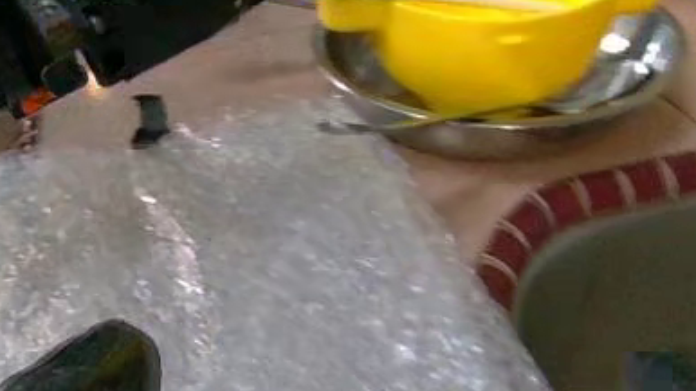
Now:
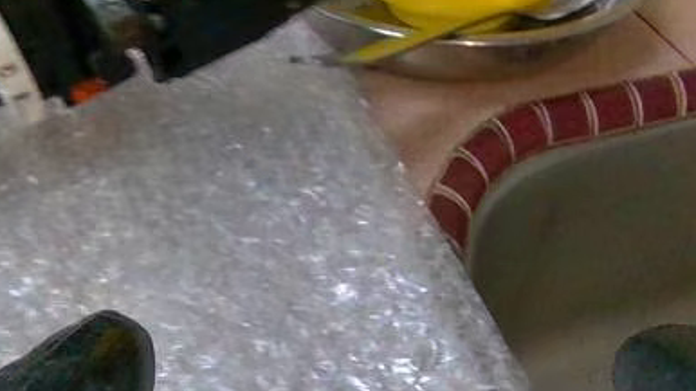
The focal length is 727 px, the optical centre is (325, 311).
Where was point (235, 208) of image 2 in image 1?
[298, 277]
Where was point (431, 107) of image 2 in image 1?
[474, 184]
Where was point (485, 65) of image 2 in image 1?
[522, 145]
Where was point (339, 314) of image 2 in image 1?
[400, 374]
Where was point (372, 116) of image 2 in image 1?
[419, 194]
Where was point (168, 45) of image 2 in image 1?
moved
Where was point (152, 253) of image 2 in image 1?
[224, 320]
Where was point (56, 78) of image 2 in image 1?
moved
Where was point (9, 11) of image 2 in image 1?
moved
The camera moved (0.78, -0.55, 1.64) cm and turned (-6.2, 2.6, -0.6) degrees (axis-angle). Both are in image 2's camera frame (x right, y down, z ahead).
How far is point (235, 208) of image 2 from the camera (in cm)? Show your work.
In image 1: (298, 277)
Lens distortion: small
Without the rotation = (298, 277) rotated by (6.2, -2.6, 0.6) degrees = (265, 197)
Parallax in x = 265 - 235 = 30 px
Pixels from centre = 265 - 325 = -60 px
Depth = (focal length · move right - pixels from centre · move ahead) / parallax = (727 · 0.78 - (-60) · 1.64) / 30 = (567.06 - (-98.4)) / 30 = 665.46 / 30 = 22.2 cm
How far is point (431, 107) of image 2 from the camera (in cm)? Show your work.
In image 1: (474, 184)
Lens distortion: small
Without the rotation = (474, 184) rotated by (6.2, -2.6, 0.6) degrees = (445, 104)
Parallax in x = 445 - 431 = 14 px
Pixels from centre = 445 - 325 = 120 px
Depth = (focal length · move right - pixels from centre · move ahead) / parallax = (727 · 0.78 - 120 · 1.64) / 14 = (567.06 - 196.8) / 14 = 370.26 / 14 = 26.4 cm
